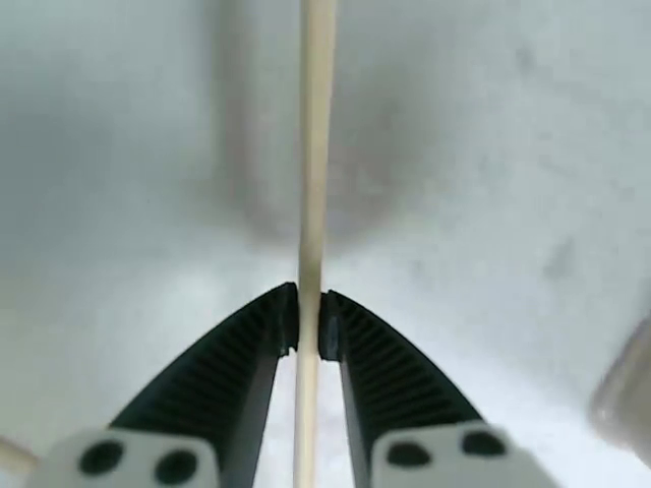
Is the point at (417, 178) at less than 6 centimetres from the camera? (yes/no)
No.
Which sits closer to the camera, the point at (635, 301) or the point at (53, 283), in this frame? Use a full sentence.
Measured from the camera, the closer of the point at (635, 301) and the point at (53, 283) is the point at (53, 283).
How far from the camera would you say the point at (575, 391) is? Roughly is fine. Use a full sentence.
From where the picture was taken, the point at (575, 391) is about 17 centimetres away.
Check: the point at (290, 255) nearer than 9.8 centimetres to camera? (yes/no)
No.
